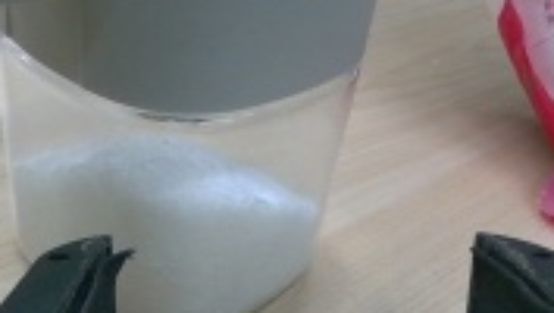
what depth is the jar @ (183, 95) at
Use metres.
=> Estimated at 0.123m.
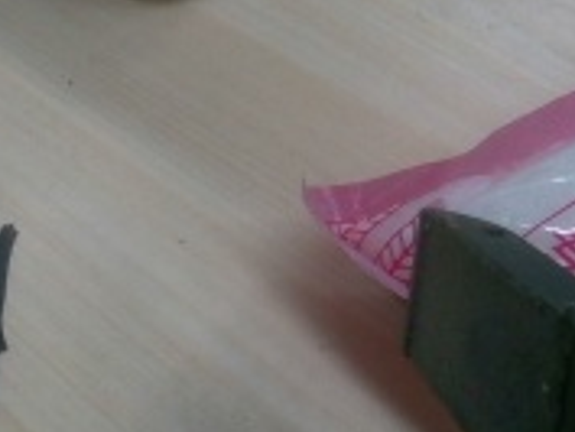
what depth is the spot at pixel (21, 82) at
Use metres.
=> Estimated at 0.184m.
